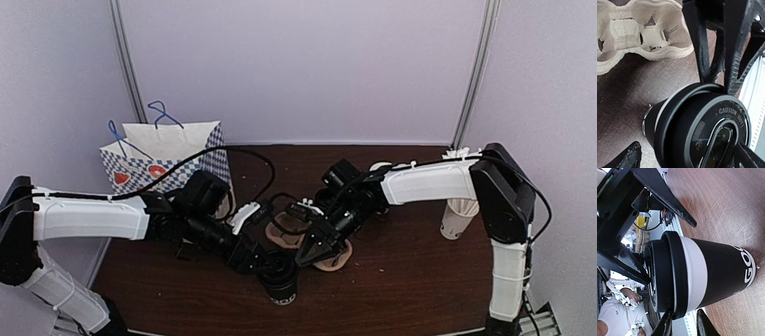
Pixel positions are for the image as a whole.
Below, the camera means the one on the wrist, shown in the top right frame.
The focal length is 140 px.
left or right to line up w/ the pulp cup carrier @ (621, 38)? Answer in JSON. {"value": "left"}
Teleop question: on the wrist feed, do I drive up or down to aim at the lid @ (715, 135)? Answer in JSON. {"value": "up"}
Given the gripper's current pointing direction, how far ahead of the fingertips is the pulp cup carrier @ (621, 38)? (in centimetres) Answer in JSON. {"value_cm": 9.1}
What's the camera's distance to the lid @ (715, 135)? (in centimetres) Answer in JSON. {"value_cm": 8.6}
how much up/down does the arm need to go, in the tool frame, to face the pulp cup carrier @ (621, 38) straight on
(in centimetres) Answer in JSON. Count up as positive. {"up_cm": 7.0}
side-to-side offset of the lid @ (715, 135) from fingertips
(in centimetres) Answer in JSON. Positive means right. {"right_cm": 1.9}
